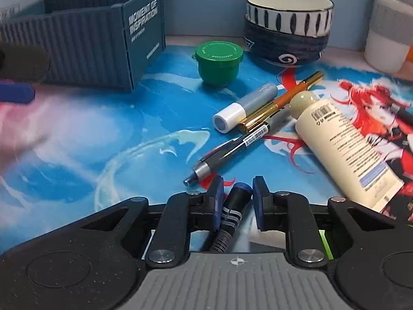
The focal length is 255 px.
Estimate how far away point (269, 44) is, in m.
0.28
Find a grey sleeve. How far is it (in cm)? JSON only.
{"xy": [394, 28], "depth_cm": 29.1}
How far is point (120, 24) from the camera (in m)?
0.20
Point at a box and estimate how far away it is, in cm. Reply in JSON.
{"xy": [85, 56], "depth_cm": 22.2}
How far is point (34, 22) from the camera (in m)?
0.20
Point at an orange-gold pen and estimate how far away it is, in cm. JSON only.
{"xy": [282, 100], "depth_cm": 23.8}
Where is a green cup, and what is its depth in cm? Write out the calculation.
Location: (219, 62)
Edge pixels: (196, 59), (238, 68)
Size in pixels = sqrt((238 - 196)^2 + (68 - 59)^2) = 43 px
Real size ≈ 4.2 cm
Distance from the camera = focal length * real size / size in pixels = 255 * 4.2 / 43 = 24.9 cm
